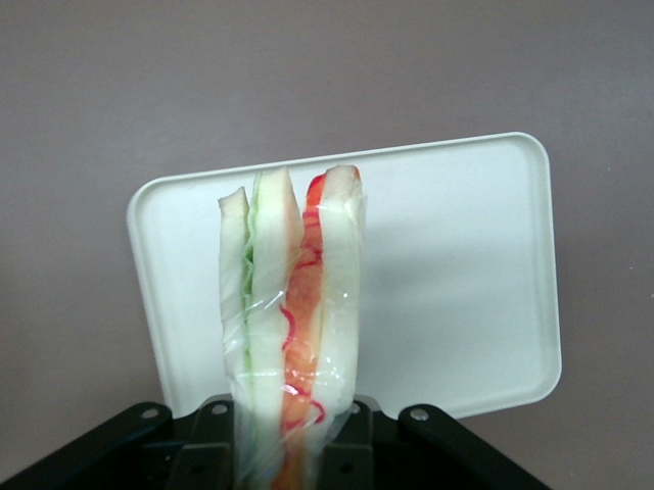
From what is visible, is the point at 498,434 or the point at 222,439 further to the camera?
the point at 498,434

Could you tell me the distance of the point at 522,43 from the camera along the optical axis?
36.4 cm

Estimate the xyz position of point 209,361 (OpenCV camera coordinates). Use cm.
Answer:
(-10.9, 10.2, 36.1)

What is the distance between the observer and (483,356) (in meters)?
0.392

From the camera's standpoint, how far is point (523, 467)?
0.413 metres

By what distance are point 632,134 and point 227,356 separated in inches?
17.65

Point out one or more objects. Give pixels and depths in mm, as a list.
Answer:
- sandwich [291,327]: 111 mm

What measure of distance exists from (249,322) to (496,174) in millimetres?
330

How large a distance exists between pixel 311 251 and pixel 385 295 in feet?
0.868

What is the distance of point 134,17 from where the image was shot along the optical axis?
0.325 metres

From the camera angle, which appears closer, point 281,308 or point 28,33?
point 281,308

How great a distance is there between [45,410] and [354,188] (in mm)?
381

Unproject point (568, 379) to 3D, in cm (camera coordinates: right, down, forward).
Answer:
(24.7, 13.4, 40.7)

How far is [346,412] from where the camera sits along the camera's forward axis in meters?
0.112

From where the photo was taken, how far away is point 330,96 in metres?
0.349

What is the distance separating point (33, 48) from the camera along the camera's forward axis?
320mm

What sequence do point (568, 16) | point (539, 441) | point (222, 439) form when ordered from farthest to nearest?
point (539, 441), point (568, 16), point (222, 439)

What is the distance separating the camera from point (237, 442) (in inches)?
4.38
